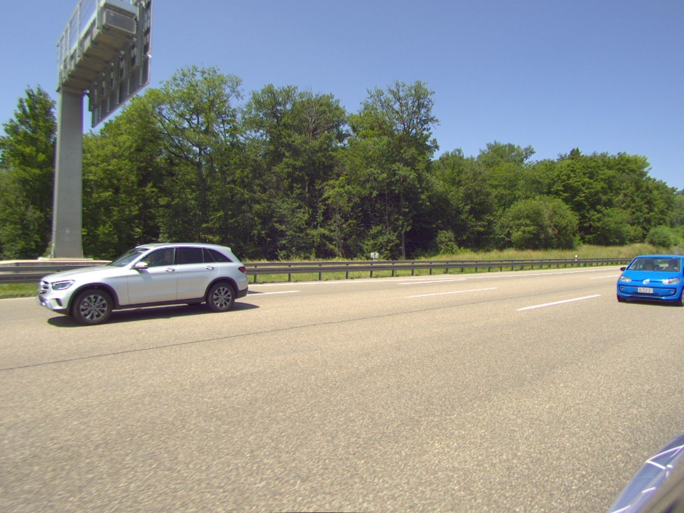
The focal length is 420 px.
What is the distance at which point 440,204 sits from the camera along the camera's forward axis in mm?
63112

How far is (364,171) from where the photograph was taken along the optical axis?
56478 millimetres

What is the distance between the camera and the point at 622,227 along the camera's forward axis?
82.9 metres

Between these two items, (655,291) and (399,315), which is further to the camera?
(655,291)

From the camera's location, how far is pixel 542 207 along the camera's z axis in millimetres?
75928

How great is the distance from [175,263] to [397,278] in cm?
1439

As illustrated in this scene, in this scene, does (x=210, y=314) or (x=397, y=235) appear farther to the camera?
(x=397, y=235)

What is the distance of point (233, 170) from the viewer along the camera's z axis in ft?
173

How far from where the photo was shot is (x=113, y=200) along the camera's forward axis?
2159 inches

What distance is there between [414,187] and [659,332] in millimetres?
49277

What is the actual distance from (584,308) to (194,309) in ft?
33.5

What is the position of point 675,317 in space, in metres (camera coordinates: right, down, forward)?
(7.65, 1.35, 10.20)

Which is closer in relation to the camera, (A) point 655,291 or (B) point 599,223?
(A) point 655,291

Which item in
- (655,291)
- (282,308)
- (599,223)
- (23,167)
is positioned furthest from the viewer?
(599,223)

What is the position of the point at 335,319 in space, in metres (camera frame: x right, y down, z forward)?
(-0.16, 1.31, 9.24)

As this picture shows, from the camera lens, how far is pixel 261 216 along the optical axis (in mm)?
54741

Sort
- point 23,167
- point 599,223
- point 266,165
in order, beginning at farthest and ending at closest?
point 599,223, point 266,165, point 23,167

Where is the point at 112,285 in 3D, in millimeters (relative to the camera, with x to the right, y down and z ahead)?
(-4738, 568, 8508)

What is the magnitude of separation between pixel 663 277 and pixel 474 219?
5159 centimetres

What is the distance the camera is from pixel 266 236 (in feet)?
187

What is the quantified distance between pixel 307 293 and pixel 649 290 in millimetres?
10484

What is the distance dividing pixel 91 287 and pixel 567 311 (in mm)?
11109

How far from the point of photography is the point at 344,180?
56276 millimetres
